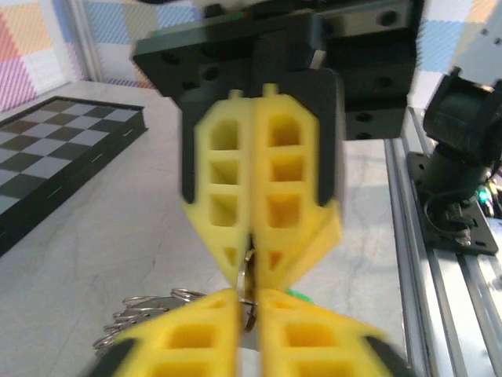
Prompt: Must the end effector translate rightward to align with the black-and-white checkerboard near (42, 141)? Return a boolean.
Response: False

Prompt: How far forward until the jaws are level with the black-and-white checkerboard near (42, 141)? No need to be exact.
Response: 0.34 meters.

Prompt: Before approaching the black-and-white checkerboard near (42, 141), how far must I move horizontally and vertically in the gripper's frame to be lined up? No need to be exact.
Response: Left 0.28 meters; down 0.05 meters.

